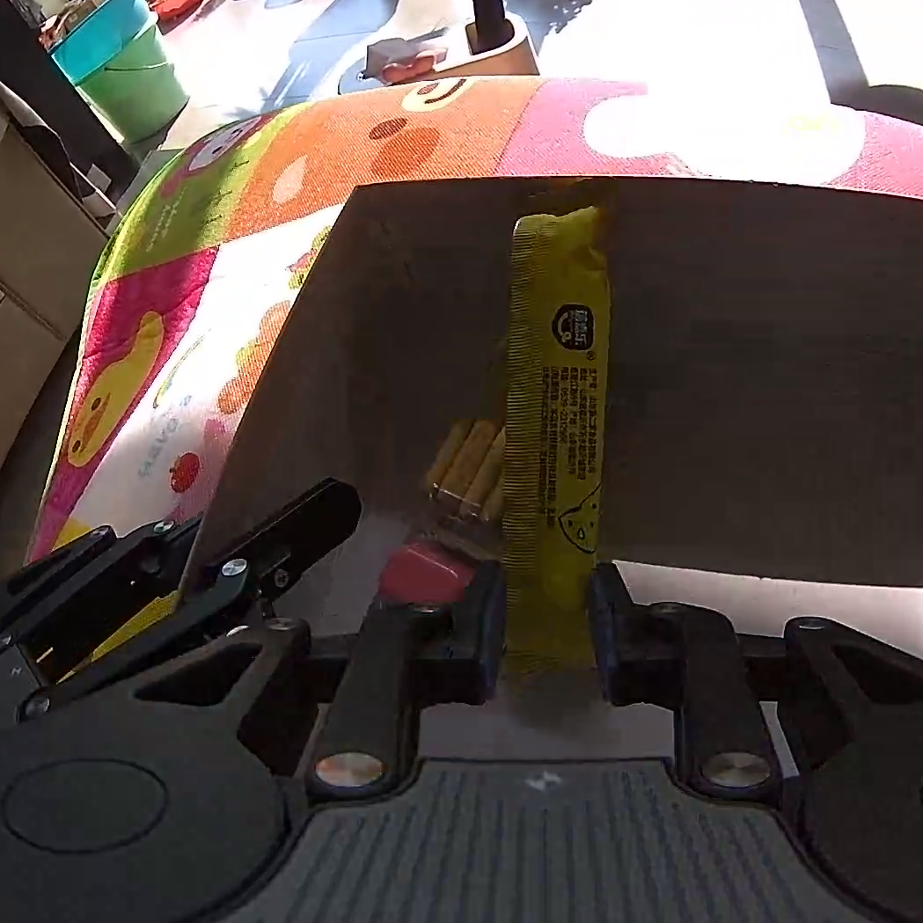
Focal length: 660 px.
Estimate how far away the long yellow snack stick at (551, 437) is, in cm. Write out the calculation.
Physical span ≈ 2.5 cm
Edge pixels: (505, 435), (603, 440)
Span in the image = √((603 − 505)² + (440 − 435)²) = 98 px
Distance = focal length × physical span ÷ span in the image = 660 × 2.5 ÷ 98 = 16.8 cm
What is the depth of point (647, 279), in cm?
20.1
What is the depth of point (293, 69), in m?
1.55
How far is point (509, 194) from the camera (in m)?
0.19
